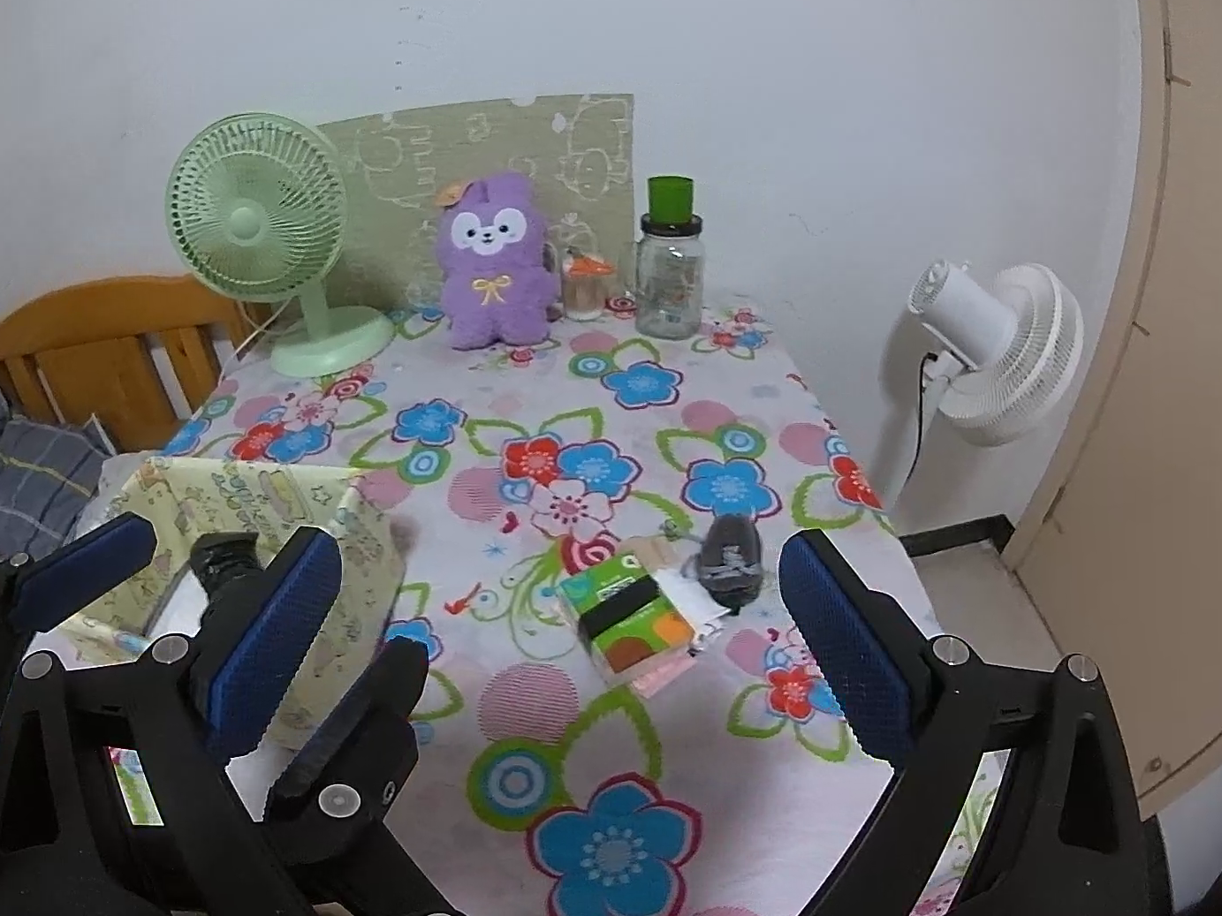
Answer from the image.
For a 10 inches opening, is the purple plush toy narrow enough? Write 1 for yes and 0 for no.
1
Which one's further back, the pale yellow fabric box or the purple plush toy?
purple plush toy
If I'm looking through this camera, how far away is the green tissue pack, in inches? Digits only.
11.6
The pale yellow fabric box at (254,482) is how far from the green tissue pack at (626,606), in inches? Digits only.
10.0
